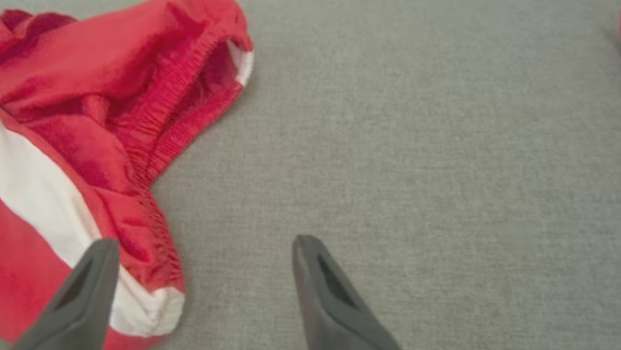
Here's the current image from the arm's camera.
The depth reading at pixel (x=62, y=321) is 72 mm.
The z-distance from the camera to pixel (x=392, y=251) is 203 mm.
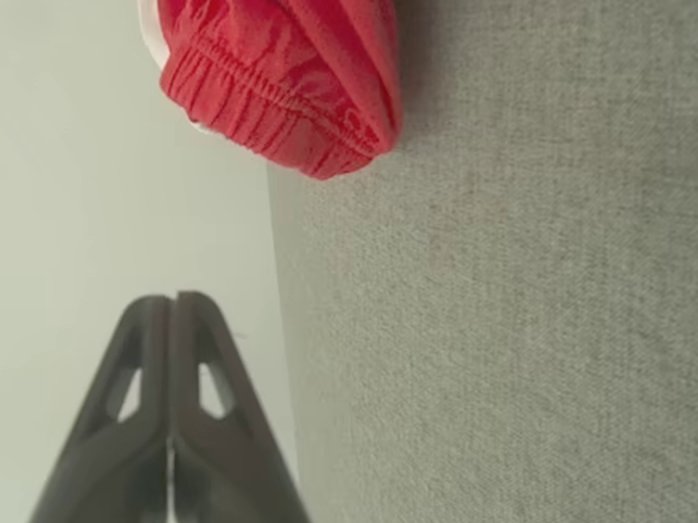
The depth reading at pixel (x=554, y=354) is 178 mm.
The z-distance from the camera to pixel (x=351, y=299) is 275 mm.
